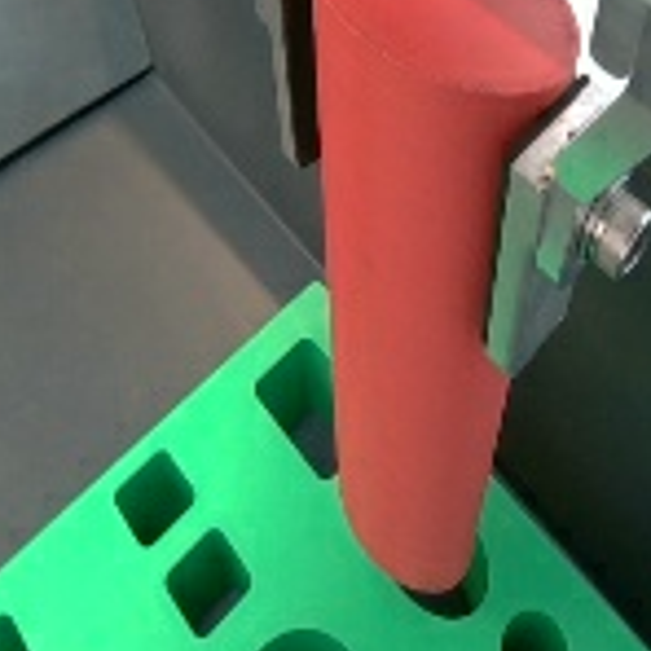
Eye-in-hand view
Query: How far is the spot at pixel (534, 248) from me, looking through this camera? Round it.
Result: 5 in
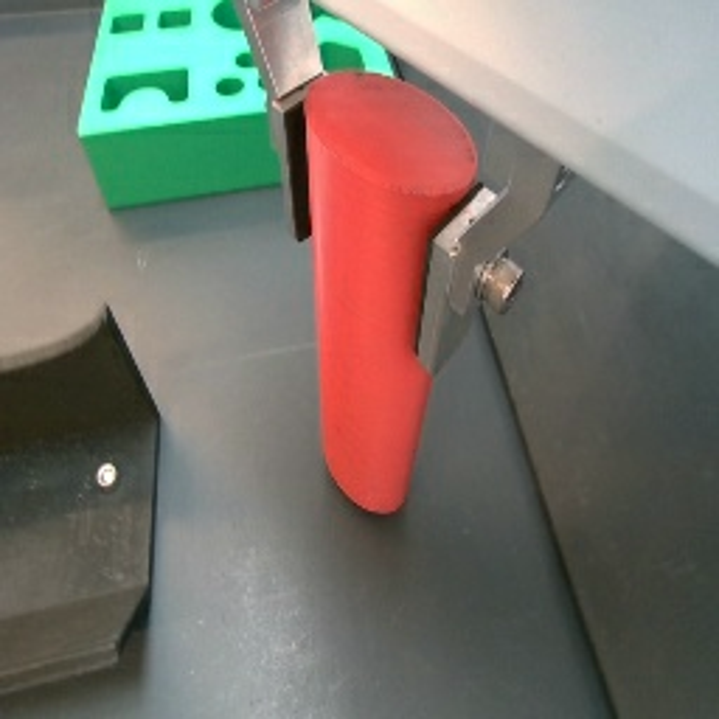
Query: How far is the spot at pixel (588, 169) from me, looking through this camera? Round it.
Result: 3 in
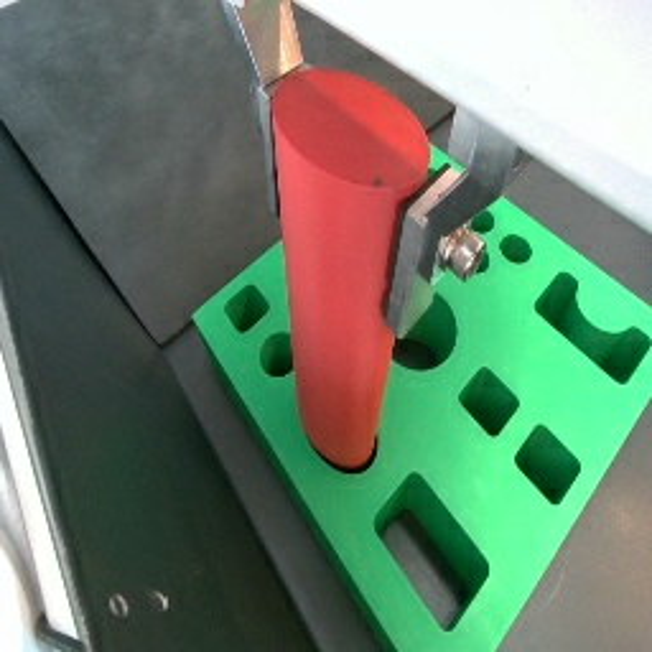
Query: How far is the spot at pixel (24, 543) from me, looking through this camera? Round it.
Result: 12 in
